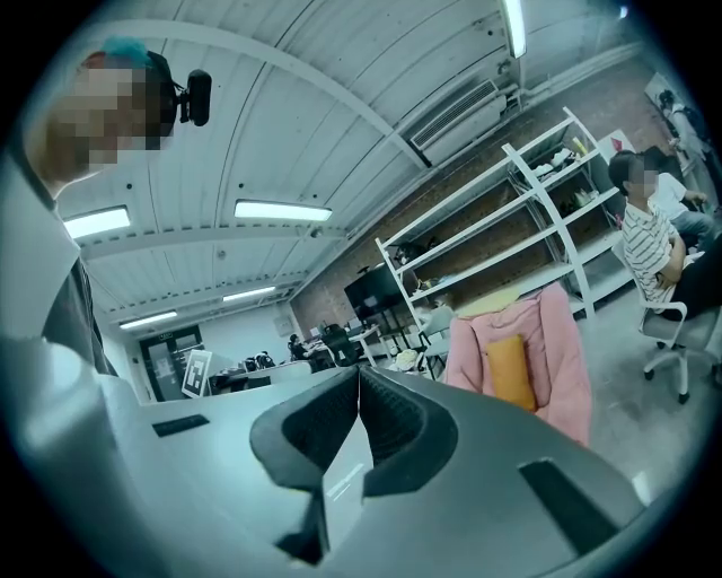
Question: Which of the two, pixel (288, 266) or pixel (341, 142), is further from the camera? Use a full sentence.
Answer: Out of pixel (288, 266) and pixel (341, 142), the one further from the camera is pixel (288, 266).

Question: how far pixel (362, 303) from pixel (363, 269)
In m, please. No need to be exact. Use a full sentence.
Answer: The segment joining pixel (362, 303) and pixel (363, 269) has a length of 0.6 meters.

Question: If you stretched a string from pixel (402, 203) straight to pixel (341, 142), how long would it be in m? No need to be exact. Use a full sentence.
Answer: The distance of pixel (402, 203) from pixel (341, 142) is about 1.5 meters.

